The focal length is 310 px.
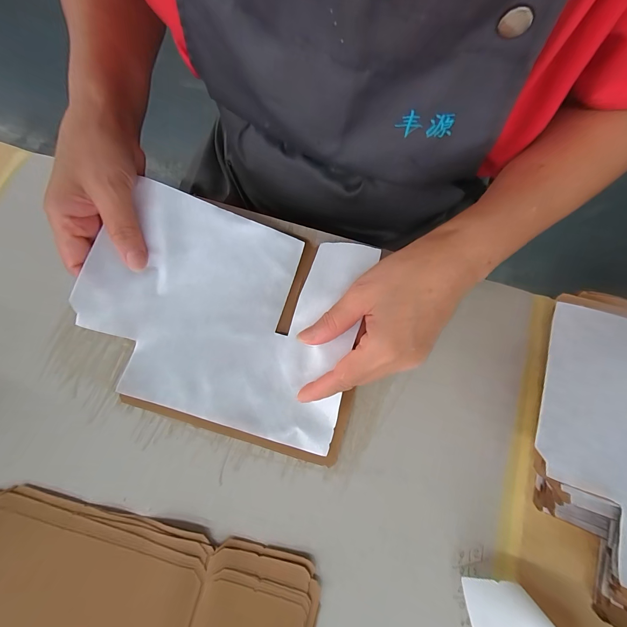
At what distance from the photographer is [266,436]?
0.26 metres

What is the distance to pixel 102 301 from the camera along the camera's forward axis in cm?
25.0

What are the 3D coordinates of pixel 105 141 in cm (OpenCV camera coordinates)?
(-15.2, -12.6, 22.4)

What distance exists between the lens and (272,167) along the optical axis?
1.042 ft

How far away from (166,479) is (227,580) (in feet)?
0.28

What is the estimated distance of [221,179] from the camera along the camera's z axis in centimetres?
42.1

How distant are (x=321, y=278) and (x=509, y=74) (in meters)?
0.18

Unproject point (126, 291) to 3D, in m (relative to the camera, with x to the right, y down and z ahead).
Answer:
(-0.157, -0.018, 0.257)

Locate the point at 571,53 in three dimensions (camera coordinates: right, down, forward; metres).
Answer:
(0.135, -0.136, 0.160)

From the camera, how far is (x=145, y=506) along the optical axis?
23.9 centimetres

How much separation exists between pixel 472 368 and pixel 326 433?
14.5 cm

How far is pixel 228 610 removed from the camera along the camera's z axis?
0.22 m

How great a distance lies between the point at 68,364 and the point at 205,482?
0.524 feet

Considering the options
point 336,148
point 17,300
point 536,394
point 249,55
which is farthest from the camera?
point 17,300

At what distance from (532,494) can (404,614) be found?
0.14 metres

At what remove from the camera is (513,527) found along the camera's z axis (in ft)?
0.79

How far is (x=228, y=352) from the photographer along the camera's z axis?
274 mm

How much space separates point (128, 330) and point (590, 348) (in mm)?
372

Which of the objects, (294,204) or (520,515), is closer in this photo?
(520,515)

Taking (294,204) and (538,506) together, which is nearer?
(538,506)

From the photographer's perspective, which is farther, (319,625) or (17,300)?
(17,300)

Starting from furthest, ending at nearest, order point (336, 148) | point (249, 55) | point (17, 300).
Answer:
point (17, 300), point (336, 148), point (249, 55)

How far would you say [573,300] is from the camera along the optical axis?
0.25 metres
